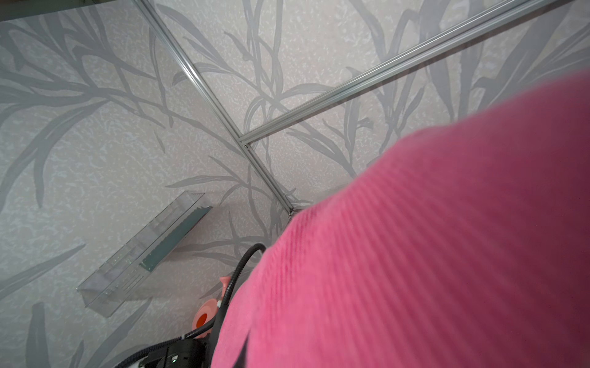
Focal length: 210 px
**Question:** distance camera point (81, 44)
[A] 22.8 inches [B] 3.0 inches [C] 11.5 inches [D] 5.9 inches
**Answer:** A

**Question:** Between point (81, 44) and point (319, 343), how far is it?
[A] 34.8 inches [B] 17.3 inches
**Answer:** A

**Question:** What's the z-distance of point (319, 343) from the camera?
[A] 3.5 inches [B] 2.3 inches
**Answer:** B

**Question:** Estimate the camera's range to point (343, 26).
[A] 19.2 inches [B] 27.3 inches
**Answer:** A

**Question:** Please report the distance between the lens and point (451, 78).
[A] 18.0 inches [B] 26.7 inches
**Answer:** A

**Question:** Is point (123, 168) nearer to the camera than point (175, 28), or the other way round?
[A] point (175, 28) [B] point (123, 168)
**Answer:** B

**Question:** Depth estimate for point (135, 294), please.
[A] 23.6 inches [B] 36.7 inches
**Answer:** A

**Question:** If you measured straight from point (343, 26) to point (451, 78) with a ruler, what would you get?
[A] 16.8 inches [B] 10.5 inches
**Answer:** B

